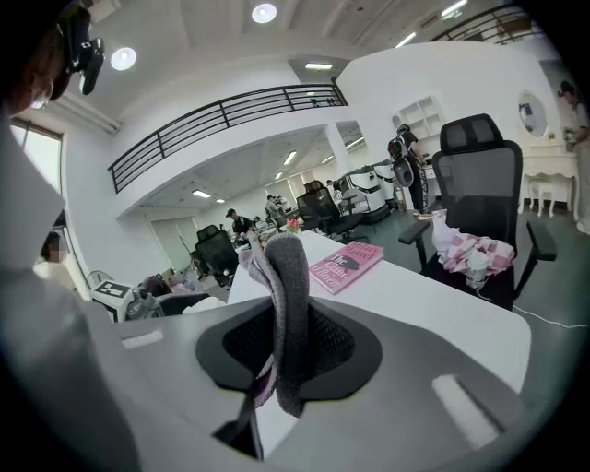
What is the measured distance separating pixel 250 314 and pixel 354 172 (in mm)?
2847

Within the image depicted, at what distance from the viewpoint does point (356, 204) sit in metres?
2.53

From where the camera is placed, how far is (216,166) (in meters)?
3.23

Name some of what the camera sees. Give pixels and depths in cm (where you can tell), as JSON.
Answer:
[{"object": "grey cloth", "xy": [286, 313]}, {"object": "pink book", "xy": [346, 259], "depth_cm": 46.8}]

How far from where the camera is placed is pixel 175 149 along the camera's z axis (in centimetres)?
217.6

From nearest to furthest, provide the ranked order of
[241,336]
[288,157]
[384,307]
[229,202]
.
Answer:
1. [241,336]
2. [384,307]
3. [288,157]
4. [229,202]

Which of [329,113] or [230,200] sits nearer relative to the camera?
[329,113]

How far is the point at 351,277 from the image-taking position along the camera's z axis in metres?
0.39

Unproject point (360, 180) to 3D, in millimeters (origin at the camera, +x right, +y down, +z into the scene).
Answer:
(1236, -919, 2349)

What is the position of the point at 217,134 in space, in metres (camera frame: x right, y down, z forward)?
(-1.541, -1.923, 2.258)

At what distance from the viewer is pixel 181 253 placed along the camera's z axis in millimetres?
3920

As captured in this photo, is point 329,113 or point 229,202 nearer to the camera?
point 329,113

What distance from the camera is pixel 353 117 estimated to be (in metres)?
2.91

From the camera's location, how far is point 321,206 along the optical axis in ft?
6.95

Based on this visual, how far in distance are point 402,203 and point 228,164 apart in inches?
171.74

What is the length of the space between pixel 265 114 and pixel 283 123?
532mm

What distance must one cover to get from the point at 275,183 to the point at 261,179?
24.69 inches

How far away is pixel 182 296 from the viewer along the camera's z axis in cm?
21.0
